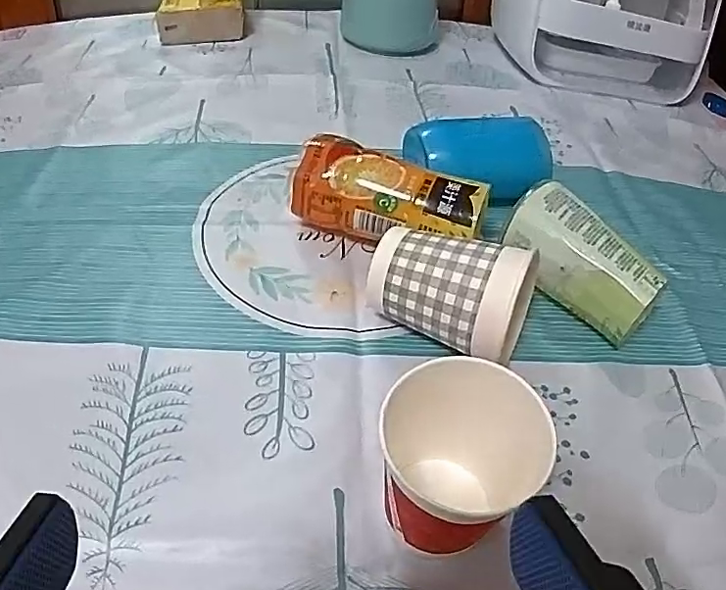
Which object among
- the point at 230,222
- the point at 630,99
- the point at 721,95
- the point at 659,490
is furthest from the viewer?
the point at 721,95

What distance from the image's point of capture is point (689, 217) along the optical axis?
49.6 centimetres

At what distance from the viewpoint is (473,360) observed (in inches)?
9.80

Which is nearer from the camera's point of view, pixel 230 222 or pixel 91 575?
pixel 91 575

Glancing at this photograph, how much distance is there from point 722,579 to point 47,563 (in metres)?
0.324

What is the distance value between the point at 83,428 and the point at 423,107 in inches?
17.09

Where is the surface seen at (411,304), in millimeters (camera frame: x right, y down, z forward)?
(27, 5, 329)

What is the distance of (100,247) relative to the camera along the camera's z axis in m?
0.390

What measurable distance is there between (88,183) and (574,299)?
1.215ft

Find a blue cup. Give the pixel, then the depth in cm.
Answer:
[476,146], 42.5 cm

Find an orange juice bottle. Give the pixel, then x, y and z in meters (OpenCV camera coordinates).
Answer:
(384, 191), at (0.014, -0.064, 0.372)

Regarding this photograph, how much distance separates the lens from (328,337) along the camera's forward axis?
13.84 inches

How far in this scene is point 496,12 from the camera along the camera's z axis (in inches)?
26.78

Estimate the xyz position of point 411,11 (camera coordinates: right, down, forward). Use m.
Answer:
(0.061, -0.319, 0.626)

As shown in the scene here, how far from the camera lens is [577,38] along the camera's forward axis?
1.917ft

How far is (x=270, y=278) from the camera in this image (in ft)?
1.254

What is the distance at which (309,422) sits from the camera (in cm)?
30.8

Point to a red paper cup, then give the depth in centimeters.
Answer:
(460, 457), 25.3 centimeters

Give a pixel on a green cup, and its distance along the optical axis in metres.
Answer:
[585,266], 0.352 metres

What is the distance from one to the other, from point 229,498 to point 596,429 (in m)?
0.207

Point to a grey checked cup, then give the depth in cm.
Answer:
(451,290), 31.6 cm

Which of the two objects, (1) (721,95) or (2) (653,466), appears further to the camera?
(1) (721,95)
